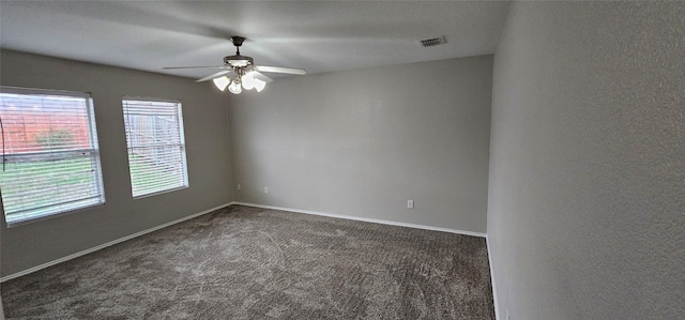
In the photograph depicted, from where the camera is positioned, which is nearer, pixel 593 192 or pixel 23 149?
pixel 593 192

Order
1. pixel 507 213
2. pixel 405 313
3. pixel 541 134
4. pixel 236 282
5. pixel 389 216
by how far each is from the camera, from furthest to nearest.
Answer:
pixel 389 216 > pixel 236 282 > pixel 405 313 > pixel 507 213 > pixel 541 134

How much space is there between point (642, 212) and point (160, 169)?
5170mm

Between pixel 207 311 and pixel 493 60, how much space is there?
392 cm

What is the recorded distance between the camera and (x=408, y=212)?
422 cm

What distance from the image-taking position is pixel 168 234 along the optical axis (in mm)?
4109

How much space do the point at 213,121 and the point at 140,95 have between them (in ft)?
4.02

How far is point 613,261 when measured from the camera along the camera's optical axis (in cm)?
53

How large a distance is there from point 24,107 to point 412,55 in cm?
430

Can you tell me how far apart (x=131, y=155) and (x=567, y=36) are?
4.86m

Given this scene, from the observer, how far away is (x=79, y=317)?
92.5 inches

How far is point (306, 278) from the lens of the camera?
2.86 meters

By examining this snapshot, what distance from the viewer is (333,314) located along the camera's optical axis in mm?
2330

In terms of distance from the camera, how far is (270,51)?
3.22 metres

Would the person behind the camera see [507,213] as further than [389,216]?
No

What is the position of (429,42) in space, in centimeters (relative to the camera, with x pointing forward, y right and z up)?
(292, 88, 119)

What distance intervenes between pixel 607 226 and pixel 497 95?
2667 mm

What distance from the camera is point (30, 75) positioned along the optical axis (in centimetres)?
306

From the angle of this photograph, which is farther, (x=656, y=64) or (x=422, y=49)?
(x=422, y=49)

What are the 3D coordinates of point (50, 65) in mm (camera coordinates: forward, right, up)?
(3195, -3230, 1043)

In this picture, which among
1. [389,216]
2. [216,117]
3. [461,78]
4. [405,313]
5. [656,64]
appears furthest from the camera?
[216,117]

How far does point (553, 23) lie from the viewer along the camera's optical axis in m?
0.96

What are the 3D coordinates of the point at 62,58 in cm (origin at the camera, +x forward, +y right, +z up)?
(326, -316, 115)
